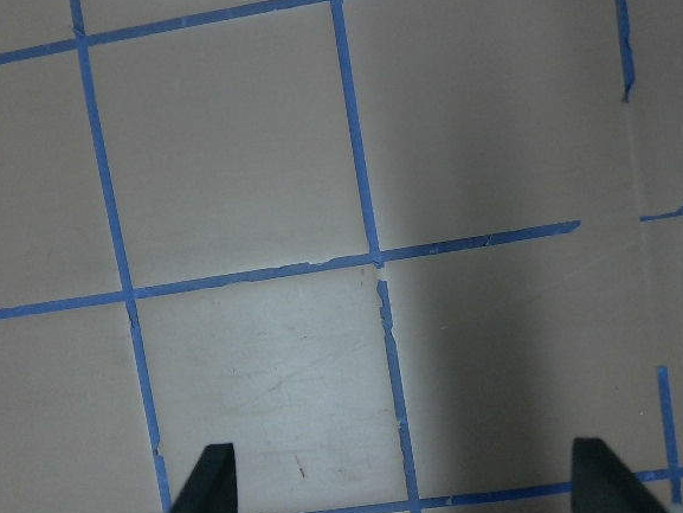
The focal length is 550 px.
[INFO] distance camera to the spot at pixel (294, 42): 49.9 cm
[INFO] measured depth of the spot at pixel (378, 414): 51.9 cm
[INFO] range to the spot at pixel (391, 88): 49.4 cm
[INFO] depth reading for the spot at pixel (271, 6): 49.8 cm
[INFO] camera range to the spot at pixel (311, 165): 50.6 cm
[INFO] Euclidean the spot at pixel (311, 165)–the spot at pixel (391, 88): 10.0 cm
